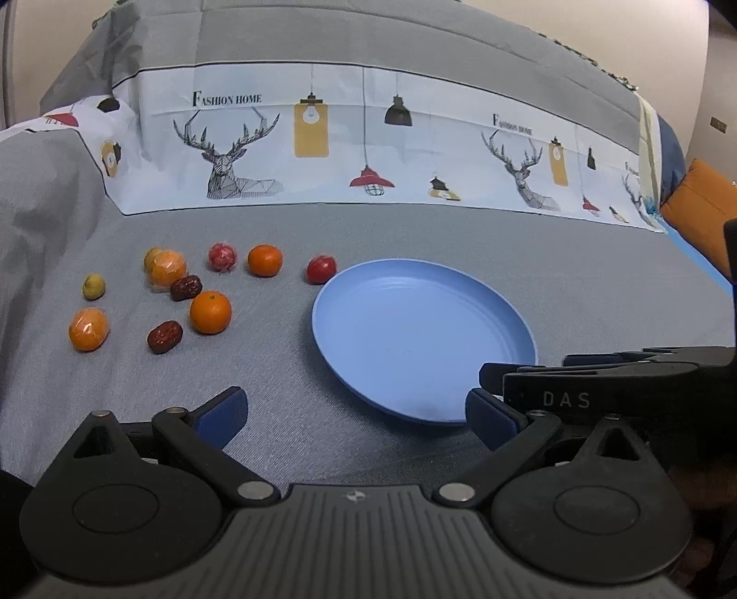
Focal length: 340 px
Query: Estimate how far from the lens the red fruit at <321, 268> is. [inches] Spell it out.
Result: fourteen inches
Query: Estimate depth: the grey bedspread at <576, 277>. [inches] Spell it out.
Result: eighteen inches
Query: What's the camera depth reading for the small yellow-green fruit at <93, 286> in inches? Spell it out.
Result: eleven inches
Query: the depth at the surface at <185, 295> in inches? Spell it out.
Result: twelve inches
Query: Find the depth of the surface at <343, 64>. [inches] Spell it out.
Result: twenty-one inches
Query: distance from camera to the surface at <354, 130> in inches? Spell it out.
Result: twenty-three inches
